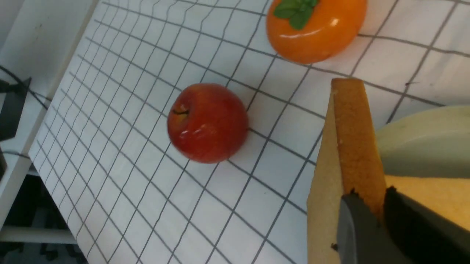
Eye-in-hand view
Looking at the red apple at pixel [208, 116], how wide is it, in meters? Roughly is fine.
0.08 m
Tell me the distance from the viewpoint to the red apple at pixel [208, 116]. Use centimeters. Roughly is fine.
30 cm
